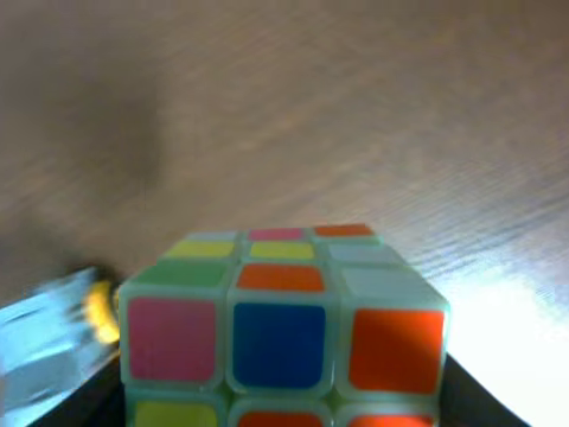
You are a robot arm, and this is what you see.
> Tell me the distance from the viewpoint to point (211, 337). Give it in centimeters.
6.5 centimeters.
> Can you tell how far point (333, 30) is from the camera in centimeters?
23.7 centimeters.
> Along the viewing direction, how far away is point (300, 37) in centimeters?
23.7 centimeters.
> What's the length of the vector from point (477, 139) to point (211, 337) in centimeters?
23.6 centimeters.
